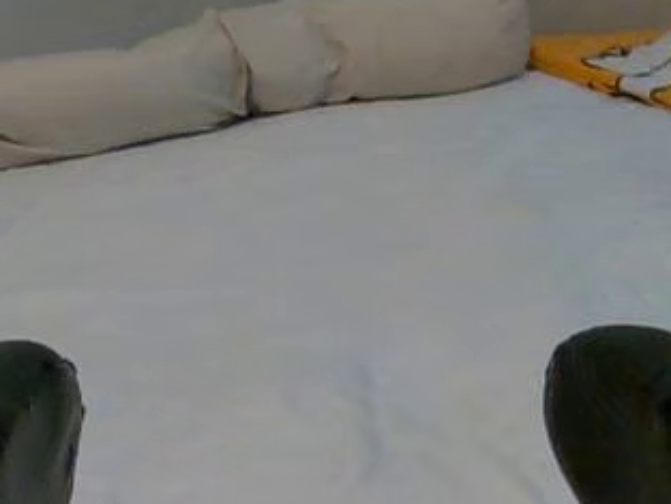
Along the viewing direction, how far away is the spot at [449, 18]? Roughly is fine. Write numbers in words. One hundred eight centimetres.
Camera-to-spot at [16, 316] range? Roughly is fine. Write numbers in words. Sixty-five centimetres.
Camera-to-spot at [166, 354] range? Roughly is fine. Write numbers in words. Fifty-six centimetres.
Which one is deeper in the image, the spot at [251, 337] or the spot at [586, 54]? The spot at [586, 54].
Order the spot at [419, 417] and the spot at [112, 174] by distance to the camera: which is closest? The spot at [419, 417].
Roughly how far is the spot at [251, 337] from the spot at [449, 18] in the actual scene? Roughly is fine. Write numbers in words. Sixty-four centimetres.
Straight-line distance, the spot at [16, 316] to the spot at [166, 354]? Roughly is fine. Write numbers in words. Sixteen centimetres.
